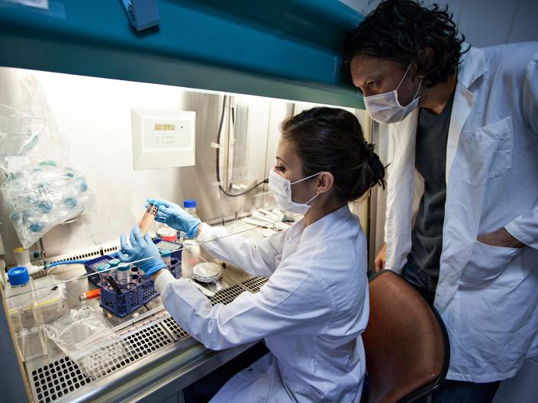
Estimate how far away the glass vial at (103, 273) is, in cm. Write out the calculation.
Edge pixels: (103, 262), (100, 285)
Real size ≈ 8.0 cm
Apparent size = √((103 - 100)² + (285 - 262)²) = 23 px
Focal length ≈ 280 px
Depth = focal length · real size / apparent size = 280 · 8.0 / 23 = 97.4 cm
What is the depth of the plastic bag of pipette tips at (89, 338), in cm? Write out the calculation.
Edge pixels: (64, 315), (115, 368)
Real size ≈ 21.4 cm
Apparent size = √((115 - 64)² + (368 - 315)²) = 74 px
Depth = focal length · real size / apparent size = 280 · 21.4 / 74 = 81.0 cm
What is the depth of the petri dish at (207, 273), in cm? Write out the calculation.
Edge pixels: (192, 272), (222, 272)
Real size ≈ 12.4 cm
Apparent size = 222 - 192 = 30 px
Depth = focal length · real size / apparent size = 280 · 12.4 / 30 = 115.7 cm
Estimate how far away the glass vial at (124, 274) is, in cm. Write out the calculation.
Edge pixels: (124, 263), (124, 285)
Real size ≈ 7.9 cm
Apparent size = 285 - 263 = 22 px
Depth = focal length · real size / apparent size = 280 · 7.9 / 22 = 100.5 cm
